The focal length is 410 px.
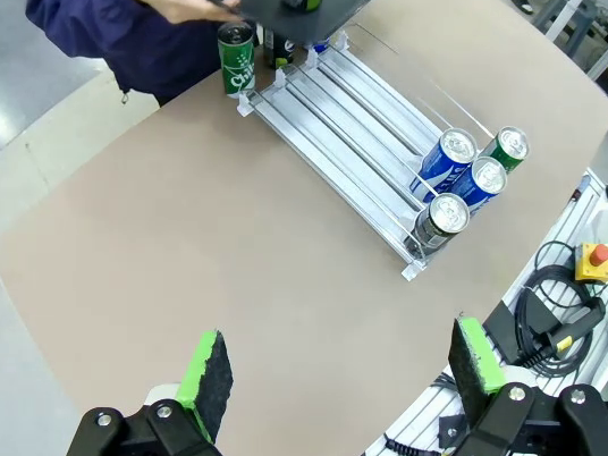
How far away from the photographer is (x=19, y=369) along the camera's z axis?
124.6cm

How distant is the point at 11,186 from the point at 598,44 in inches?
140.41

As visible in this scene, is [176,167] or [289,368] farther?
[176,167]

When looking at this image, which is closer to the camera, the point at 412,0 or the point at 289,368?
the point at 289,368

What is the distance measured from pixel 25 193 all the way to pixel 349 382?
161.6 cm

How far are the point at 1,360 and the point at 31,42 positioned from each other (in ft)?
5.431

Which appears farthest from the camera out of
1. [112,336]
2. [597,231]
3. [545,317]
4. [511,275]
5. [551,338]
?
[597,231]

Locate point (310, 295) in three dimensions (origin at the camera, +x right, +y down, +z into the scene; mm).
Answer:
(8, 93, 559)

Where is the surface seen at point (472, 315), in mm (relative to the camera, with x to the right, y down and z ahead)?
(250, 132, 569)

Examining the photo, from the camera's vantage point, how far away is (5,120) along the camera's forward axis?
1.584 metres

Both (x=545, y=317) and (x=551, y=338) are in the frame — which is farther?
(x=545, y=317)

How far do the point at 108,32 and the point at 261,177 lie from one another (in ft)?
1.014

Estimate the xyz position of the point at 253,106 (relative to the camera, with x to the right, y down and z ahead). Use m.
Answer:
(-0.082, -0.197, 0.642)

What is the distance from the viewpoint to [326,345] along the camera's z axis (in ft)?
1.769

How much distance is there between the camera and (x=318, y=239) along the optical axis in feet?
1.921

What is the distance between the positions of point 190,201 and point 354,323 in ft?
0.963

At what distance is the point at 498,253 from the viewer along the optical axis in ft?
1.983

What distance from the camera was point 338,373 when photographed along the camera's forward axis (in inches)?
20.77

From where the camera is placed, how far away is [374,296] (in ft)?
1.859

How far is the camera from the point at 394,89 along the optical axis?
2.241 feet

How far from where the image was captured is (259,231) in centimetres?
58.3

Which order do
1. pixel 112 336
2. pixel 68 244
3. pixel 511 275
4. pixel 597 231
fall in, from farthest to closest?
pixel 597 231 > pixel 511 275 > pixel 68 244 > pixel 112 336

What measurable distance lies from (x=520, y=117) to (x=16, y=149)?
1.936 metres
